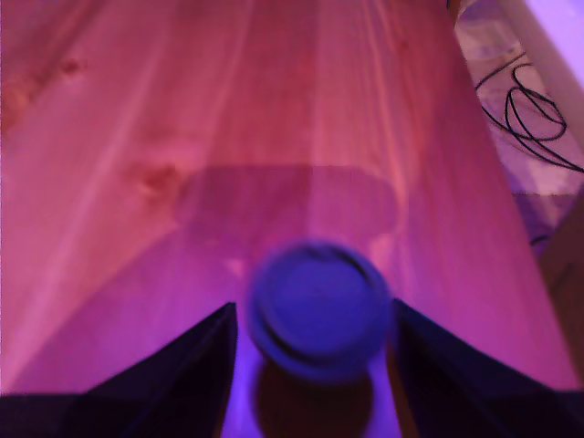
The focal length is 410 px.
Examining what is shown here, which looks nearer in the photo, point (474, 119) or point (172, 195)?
point (172, 195)

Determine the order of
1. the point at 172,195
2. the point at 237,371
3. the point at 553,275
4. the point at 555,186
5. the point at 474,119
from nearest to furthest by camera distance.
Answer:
the point at 237,371, the point at 172,195, the point at 474,119, the point at 553,275, the point at 555,186

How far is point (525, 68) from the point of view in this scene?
63.42 inches

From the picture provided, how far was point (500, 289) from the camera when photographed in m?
0.148

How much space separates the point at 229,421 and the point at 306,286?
51 millimetres

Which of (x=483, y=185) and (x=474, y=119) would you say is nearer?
(x=483, y=185)

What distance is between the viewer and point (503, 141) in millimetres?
1358

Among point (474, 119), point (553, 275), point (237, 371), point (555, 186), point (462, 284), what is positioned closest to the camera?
point (237, 371)

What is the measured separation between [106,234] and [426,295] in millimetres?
121

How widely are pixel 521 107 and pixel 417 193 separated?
5.087 feet

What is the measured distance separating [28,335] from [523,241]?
0.589ft

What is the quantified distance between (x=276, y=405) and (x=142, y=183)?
10.6 centimetres

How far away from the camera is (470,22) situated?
1818mm

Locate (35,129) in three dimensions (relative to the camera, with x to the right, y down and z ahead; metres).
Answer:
(-0.121, -0.044, 0.193)

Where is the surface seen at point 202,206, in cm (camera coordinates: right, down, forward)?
(-3.8, -0.6, 16.8)

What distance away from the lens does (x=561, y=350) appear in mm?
135

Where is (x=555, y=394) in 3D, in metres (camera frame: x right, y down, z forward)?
(0.034, 0.022, 0.054)

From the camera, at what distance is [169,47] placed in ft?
0.787

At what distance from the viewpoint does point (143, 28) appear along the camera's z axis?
252mm

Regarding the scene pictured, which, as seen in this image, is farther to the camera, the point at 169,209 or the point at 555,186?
the point at 555,186

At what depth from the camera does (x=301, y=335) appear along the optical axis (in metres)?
0.093

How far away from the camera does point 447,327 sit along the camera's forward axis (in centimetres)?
13.9

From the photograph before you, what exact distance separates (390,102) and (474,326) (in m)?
0.123
